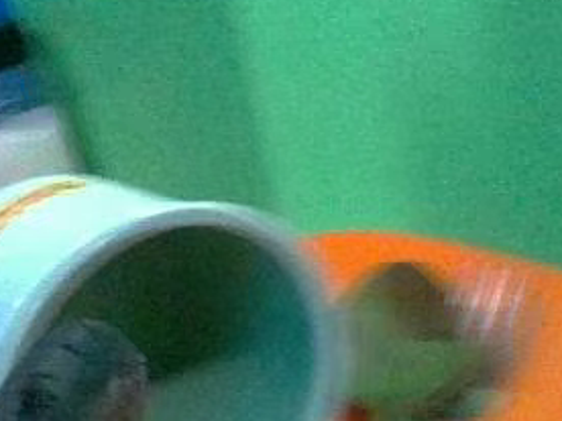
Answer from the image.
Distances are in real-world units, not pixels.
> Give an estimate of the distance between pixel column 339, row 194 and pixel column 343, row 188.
Approx. 0.006 m.
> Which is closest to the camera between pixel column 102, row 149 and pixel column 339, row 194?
Pixel column 339, row 194.
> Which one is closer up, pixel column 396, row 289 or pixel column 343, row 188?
Pixel column 396, row 289.
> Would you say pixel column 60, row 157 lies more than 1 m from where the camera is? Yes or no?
No.
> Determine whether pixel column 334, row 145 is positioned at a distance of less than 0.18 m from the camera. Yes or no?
No.
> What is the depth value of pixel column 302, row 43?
Approx. 0.396 m.
